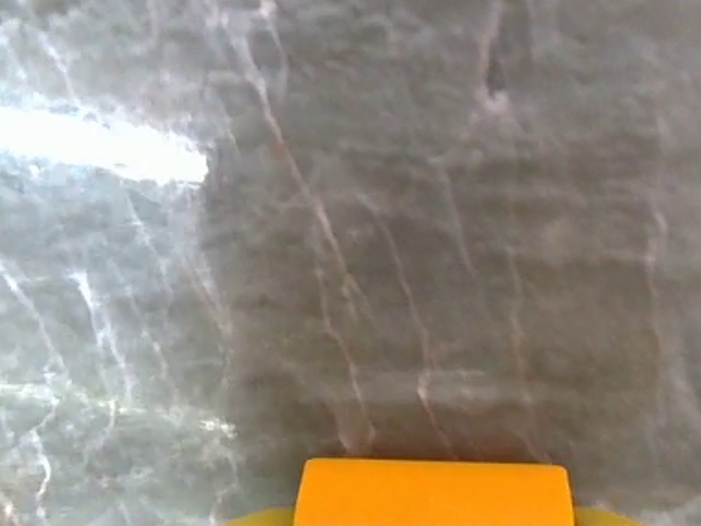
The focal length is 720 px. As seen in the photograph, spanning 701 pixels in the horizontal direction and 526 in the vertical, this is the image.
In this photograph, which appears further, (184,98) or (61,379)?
(61,379)

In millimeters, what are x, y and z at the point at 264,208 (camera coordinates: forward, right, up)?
(75, -9, 5)

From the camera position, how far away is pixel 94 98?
0.071m

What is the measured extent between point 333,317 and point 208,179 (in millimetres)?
20

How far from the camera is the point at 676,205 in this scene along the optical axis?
0.070 metres

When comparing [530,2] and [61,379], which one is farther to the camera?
[61,379]

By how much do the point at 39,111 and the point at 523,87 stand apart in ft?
0.150

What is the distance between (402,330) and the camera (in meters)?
0.081

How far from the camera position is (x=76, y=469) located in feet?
0.321

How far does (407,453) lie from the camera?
0.299 feet

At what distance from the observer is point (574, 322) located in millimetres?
78

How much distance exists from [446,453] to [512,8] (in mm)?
55

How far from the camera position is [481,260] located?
7.5 centimetres

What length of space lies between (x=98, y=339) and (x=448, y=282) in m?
0.041

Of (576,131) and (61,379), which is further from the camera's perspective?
(61,379)

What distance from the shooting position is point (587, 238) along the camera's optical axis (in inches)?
2.86

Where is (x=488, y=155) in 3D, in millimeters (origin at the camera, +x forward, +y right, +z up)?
(69, 14, 10)

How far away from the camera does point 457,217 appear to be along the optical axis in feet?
0.240

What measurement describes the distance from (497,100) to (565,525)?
49 millimetres

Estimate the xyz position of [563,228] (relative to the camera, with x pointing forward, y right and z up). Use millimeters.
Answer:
(72, 22, 4)
